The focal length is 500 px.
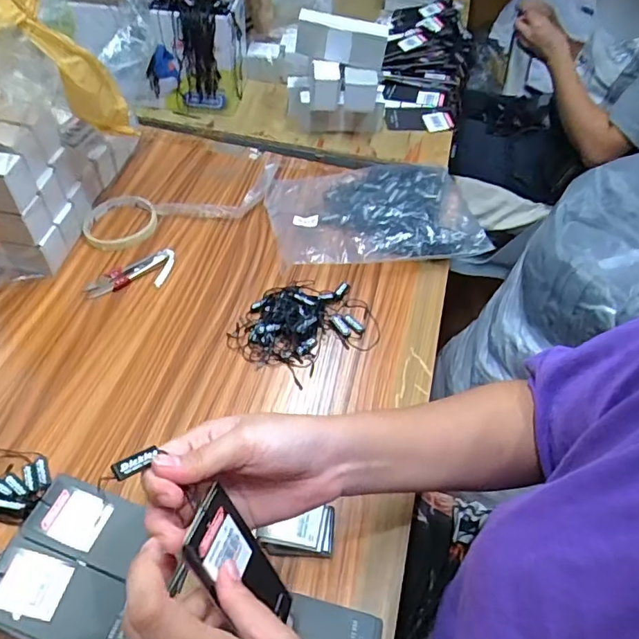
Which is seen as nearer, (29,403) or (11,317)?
(29,403)

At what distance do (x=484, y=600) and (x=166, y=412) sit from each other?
1.029 feet

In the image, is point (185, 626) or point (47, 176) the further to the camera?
point (47, 176)

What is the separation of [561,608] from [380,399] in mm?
265

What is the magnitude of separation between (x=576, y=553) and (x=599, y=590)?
0.020 m

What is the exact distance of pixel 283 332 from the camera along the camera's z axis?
0.524m

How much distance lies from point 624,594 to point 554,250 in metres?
0.647

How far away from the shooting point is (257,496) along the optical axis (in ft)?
0.979

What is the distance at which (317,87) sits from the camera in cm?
70.7

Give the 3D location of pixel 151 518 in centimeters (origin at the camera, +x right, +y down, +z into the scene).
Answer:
(-8.6, 10.2, 25.5)

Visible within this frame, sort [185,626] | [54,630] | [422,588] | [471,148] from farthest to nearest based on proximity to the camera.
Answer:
1. [471,148]
2. [422,588]
3. [54,630]
4. [185,626]

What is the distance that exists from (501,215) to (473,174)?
0.114 metres

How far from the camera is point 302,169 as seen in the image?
2.374ft

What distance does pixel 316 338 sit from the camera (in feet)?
1.755

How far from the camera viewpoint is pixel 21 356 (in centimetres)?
50.2

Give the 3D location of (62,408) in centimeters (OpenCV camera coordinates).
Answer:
(-24.1, 8.4, 46.8)

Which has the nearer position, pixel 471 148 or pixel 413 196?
pixel 413 196

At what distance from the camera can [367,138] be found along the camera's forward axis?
0.778m

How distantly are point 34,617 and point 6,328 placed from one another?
0.299 meters

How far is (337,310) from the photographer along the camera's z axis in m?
0.558

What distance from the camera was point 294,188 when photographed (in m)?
0.684

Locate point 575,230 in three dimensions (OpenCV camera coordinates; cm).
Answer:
(41.5, -14.4, 82.7)

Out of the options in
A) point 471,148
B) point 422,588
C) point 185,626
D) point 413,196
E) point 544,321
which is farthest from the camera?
point 471,148
